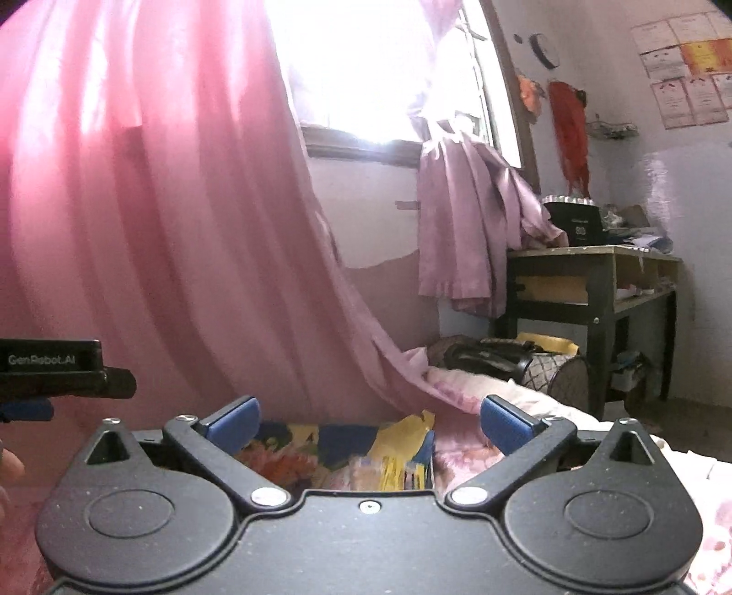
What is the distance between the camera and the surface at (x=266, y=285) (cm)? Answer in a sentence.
The range from the camera to the surface at (x=266, y=285) is 52.5 centimeters.
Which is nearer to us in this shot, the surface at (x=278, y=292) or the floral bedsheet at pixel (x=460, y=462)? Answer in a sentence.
Looking at the surface at (x=278, y=292) and the floral bedsheet at pixel (x=460, y=462), the camera sits closer to the floral bedsheet at pixel (x=460, y=462).
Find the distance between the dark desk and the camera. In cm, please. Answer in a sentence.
The z-distance from the camera to the dark desk is 65.0 centimeters.
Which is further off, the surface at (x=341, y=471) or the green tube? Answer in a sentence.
This image doesn't seem to have a green tube in it.
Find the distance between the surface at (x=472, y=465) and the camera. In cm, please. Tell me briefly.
The camera depth at the surface at (x=472, y=465) is 39.4 centimeters.
